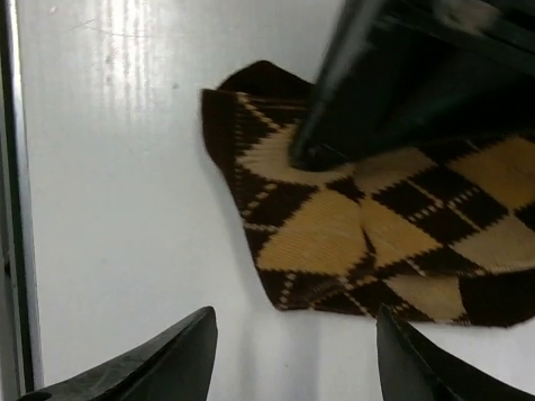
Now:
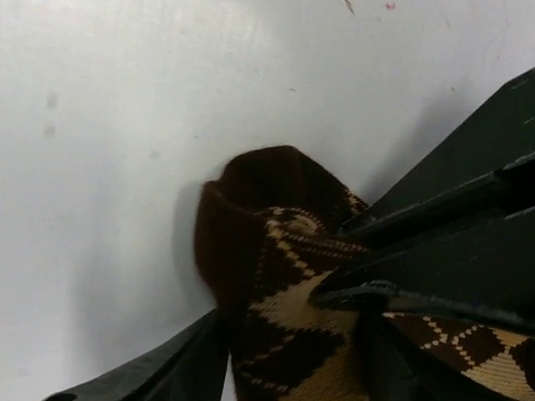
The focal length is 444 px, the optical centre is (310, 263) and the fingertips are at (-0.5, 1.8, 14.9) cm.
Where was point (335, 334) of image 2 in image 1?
[311, 186]
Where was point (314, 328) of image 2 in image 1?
[294, 182]
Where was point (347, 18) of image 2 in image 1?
out of view
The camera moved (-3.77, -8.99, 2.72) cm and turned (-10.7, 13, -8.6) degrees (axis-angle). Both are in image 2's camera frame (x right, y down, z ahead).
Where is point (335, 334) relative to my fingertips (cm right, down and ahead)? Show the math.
Match in image 1: (311, 186)
Lens distortion: small
Corrected for the turn = (311, 186) rotated by (10.7, -13, 8.6) degrees = (225, 87)
Disparity in y = 87 − 334 = -247 px
Pixels from centre = 87 − 263 = -176 px
Depth = (focal length × move down − pixels from centre × move ahead) / disparity = (444 × (-8.99) − (-176) × 2.72) / (-247) = (-3991.56 − (-478.72)) / (-247) = -3512.84 / (-247) = 14.2 cm
Right of the camera = (x − centre x) × depth / focal length = (335 − 310) × 14.2 / 444 = 0.8 cm
Down from the camera = (y − centre y) × depth / focal length = (334 − 263) × 14.2 / 444 = 2.3 cm
From the fingertips = (right, down, depth) − fingertips = (0.8, 2.3, 14.2) − (-0.5, 1.8, 14.9) = (1.3, 0.5, -0.7) cm
Between the fingers? yes
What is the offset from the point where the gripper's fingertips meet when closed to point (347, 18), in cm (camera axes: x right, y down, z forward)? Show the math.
Match in image 1: out of view, so can't triangulate
Depth ≈ 13.2 cm
Right of the camera = (x − centre x) × depth / focal length = (347 − 310) × 13.2 / 444 = 1.1 cm
Down from the camera = (y − centre y) × depth / focal length = (18 − 263) × 13.2 / 444 = -7.3 cm
From the fingertips = (right, down, depth) − fingertips = (1.1, -7.3, 13.2) − (-0.5, 1.8, 14.9) = (1.6, -9.1, -1.7) cm
Between the fingers? no
